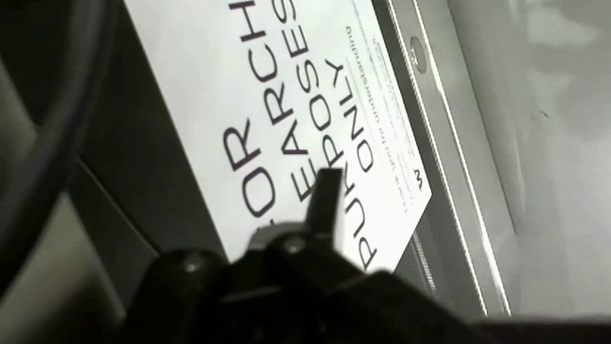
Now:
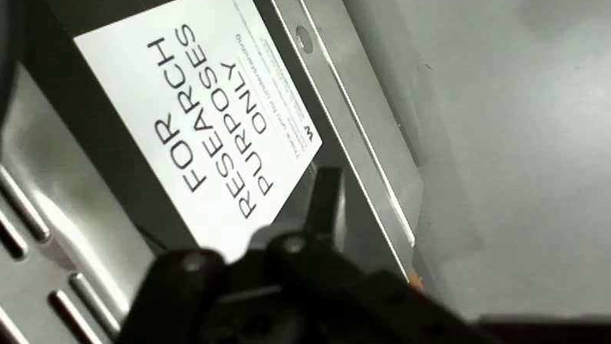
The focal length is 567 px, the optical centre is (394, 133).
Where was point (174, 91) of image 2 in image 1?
[260, 86]
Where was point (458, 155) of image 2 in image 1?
[565, 228]
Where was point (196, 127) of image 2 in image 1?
[285, 149]
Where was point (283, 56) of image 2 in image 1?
[395, 70]
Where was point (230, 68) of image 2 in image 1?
[336, 70]
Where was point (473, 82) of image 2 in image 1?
[599, 140]
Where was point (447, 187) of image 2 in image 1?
[546, 265]
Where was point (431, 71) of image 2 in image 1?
[547, 121]
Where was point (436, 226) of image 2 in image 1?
[525, 311]
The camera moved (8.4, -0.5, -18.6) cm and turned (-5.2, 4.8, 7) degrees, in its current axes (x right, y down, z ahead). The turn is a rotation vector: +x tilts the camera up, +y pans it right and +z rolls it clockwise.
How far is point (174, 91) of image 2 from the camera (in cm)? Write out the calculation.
Match in image 1: (260, 86)
Lens distortion: small
Corrected for the turn = (260, 86) rotated by (5.2, -4.8, -7) degrees = (199, 52)
Shift in y = 52 - 91 = -39 px
Pixels from centre = 52 - 133 = -81 px
Depth = (focal length * move down - pixels from centre * move ahead) / shift = (567 * (-0.5) - (-81) * (-18.6)) / (-39) = (-283.5 - 1506.6) / (-39) = -1790.1 / (-39) = 45.9 cm
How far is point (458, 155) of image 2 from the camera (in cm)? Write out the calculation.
Match in image 1: (565, 228)
Lens distortion: small
Corrected for the turn = (565, 228) rotated by (5.2, -4.8, -7) degrees = (520, 156)
Shift in x = 520 - 458 = 62 px
Pixels from centre = 520 - 394 = 126 px
Depth = (focal length * move right - pixels from centre * move ahead) / shift = (567 * 8.4 - 126 * (-18.6)) / 62 = (4762.8 - (-2343.6)) / 62 = 7106.4 / 62 = 114.6 cm
